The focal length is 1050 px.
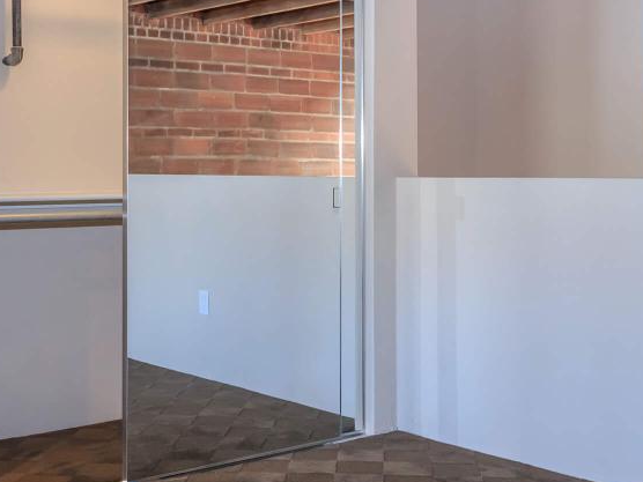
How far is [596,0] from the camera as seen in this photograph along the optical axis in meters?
5.68

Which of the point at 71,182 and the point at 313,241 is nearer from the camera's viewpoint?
the point at 71,182

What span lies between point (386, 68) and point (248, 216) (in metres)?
0.90

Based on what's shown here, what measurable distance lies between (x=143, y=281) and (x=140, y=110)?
0.63m

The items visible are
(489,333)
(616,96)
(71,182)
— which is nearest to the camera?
(71,182)

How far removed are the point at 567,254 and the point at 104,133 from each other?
179 centimetres

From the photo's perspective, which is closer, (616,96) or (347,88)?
(347,88)

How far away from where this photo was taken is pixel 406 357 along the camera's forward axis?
15.2 feet

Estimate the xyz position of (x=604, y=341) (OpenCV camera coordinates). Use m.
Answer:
(1.03, 0.36, 3.94)

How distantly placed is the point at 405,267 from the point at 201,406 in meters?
1.07

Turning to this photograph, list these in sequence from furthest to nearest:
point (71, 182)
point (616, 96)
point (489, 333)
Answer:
point (616, 96), point (489, 333), point (71, 182)

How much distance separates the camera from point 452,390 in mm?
4449

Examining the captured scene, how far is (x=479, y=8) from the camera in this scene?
6010 mm

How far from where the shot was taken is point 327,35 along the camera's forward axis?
4.42 m

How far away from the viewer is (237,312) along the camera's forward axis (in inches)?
174

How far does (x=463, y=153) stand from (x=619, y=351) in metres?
2.30

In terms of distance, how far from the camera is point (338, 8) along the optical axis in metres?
4.45

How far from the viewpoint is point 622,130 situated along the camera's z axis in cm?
561

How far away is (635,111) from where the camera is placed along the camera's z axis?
5.55m

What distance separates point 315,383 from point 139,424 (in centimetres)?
92

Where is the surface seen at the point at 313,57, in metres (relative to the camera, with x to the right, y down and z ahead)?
(-0.03, -0.77, 4.37)

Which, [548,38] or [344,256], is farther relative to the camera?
[548,38]

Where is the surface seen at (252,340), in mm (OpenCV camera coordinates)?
(-294, 420, 4469)
